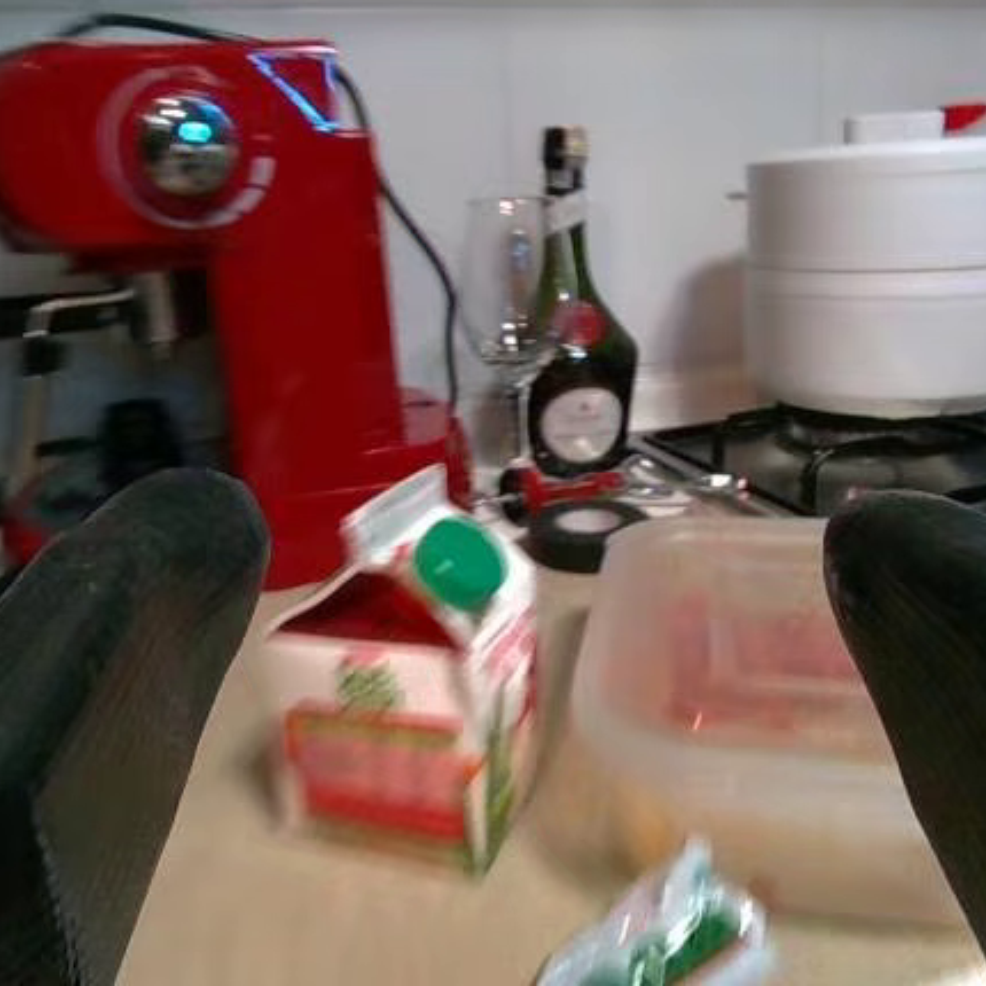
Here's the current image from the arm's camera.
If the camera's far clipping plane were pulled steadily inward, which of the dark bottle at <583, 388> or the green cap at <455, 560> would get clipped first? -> the dark bottle
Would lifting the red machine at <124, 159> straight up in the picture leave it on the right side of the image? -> no
